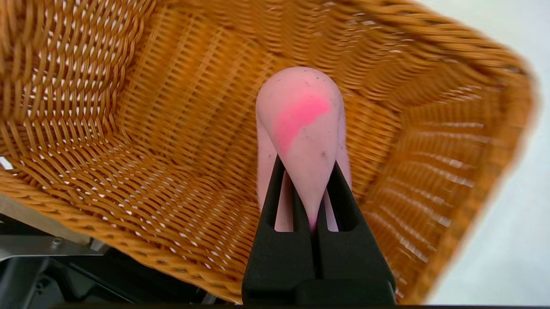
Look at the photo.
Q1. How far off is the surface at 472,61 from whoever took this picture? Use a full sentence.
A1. The estimated depth of the surface at 472,61 from the camera is 6.1 in.

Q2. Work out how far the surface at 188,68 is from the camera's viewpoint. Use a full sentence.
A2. The picture puts the surface at 188,68 at a depth of 9.6 in.

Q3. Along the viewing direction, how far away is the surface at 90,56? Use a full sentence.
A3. The depth of the surface at 90,56 is 8.2 in.

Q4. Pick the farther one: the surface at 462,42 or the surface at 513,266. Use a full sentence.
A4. Of the surface at 462,42 and the surface at 513,266, the more distant from the viewpoint is the surface at 513,266.

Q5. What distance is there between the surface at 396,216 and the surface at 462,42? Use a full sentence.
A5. The direct distance between the surface at 396,216 and the surface at 462,42 works out to 4.7 in.

